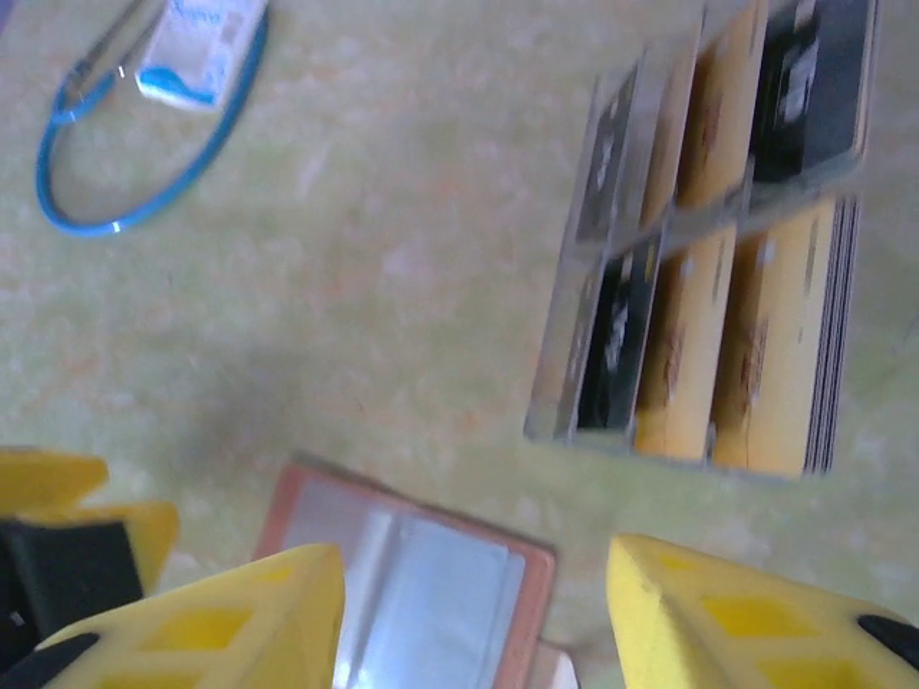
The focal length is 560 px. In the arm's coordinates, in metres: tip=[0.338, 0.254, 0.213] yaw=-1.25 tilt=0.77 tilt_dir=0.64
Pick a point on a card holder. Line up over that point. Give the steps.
Card holder: pixel (417, 574)
Where the gripper would land: (592, 529)
Error right in the image ≈ -0.090 m
Error up in the image ≈ -0.022 m
Image right, in the arm's axes = (cos(yaw), sin(yaw)) = (cos(-1.25), sin(-1.25)) = (0.315, -0.949)
Image up, in the arm's axes = (-sin(yaw), cos(yaw)) = (0.949, 0.315)
Move = error right × image right + error up × image up = -0.090 × (0.315, -0.949) + (-0.022) × (0.949, 0.315) = (-0.049, 0.078) m
New position = tip + move = (0.338, 0.254) + (-0.049, 0.078) = (0.289, 0.332) m
Distance to move = √((-0.049)² + 0.078²) = 0.092 m
Lined up already (within 0.02 m)? 0.092 ≥ 0.02, so no
